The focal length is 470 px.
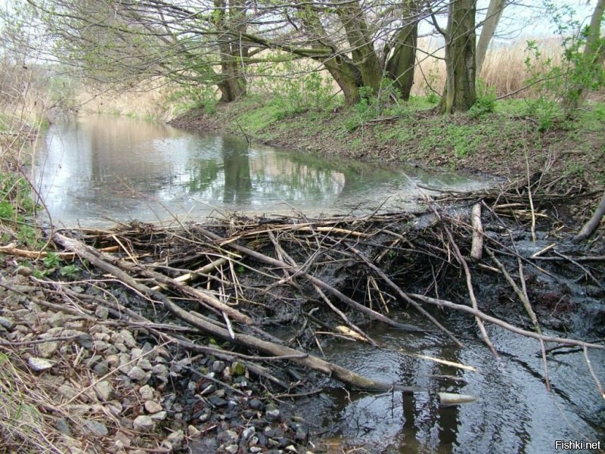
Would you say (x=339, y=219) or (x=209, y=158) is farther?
(x=209, y=158)

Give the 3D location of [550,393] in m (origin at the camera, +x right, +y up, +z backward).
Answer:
(1.76, -1.18, -3.36)

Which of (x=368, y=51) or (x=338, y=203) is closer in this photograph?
(x=338, y=203)

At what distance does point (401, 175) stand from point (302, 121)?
7.31m

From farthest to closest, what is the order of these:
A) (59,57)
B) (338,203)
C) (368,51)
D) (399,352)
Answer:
(368,51) → (59,57) → (338,203) → (399,352)

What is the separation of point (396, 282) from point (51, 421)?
3.18 metres

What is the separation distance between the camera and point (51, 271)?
12.9 feet

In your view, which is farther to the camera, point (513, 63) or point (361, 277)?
point (513, 63)

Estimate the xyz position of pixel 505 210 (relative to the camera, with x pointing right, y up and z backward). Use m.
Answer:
(2.48, 0.20, -5.77)

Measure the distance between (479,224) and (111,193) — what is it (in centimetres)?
552

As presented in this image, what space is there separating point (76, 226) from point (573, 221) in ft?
19.1

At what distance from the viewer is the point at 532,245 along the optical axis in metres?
4.99

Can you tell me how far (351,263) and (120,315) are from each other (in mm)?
2067

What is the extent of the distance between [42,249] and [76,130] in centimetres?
1579

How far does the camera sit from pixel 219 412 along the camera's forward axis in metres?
2.93

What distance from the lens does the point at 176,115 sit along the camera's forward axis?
25.0 meters

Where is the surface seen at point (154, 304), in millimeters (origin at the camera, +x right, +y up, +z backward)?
(-1181, -619, -3783)

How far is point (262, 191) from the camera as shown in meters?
7.93

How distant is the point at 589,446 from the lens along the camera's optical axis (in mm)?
2934

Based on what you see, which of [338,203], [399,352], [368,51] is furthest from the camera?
[368,51]

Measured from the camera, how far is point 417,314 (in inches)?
174

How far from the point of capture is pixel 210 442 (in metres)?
2.68

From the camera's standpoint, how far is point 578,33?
8.97 m
